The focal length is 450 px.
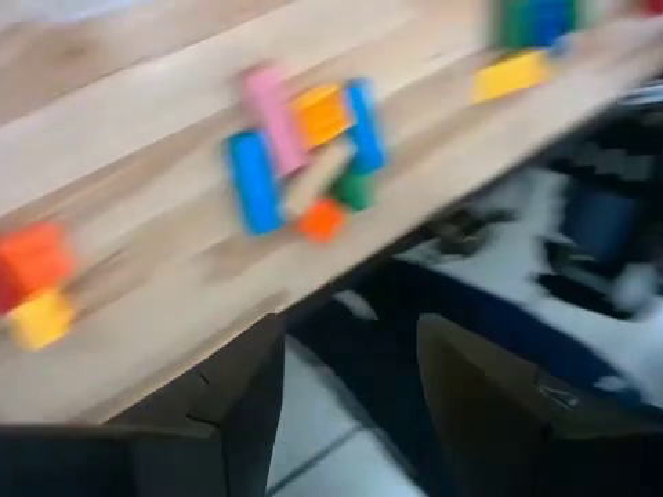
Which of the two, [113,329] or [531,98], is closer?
[113,329]

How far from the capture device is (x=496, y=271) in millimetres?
2150

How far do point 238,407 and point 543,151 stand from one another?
536 millimetres

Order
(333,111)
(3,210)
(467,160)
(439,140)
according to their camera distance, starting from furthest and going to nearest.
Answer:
(467,160)
(439,140)
(333,111)
(3,210)

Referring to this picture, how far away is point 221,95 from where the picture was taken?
0.967ft

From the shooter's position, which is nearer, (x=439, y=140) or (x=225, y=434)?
(x=225, y=434)

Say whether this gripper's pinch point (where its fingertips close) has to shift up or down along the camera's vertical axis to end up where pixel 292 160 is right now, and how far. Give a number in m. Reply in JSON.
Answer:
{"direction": "up", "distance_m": 0.084}

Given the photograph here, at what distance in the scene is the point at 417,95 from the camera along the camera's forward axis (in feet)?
1.263

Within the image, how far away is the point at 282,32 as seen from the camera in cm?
29.9

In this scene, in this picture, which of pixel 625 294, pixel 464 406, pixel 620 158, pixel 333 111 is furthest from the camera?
pixel 625 294

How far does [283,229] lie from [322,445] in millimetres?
1322

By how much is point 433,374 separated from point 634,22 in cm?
58.6

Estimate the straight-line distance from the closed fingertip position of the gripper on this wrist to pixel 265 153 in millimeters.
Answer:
229

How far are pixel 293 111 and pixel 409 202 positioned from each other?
0.169 metres

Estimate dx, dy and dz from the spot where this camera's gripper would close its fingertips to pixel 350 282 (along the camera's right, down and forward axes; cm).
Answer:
(1.2, 1.2, 32.2)

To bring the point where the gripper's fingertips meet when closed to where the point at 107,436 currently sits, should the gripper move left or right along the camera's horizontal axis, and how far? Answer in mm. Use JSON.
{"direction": "left", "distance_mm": 23}

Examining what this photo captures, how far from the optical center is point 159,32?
25.9 cm

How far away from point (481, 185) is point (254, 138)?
27.6 centimetres

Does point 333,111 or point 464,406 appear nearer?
point 464,406

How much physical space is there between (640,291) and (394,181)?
1.280 meters

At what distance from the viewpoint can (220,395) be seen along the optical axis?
65 mm

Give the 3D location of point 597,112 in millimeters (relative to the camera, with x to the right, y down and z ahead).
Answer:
(316, -162, 544)

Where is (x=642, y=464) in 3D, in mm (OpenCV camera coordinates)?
(29, 21, 43)

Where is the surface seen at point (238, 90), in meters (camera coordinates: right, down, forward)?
(-0.063, -0.107, 0.300)

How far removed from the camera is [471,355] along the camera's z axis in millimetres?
82

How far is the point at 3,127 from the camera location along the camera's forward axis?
238 millimetres

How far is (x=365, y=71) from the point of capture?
1.138 feet
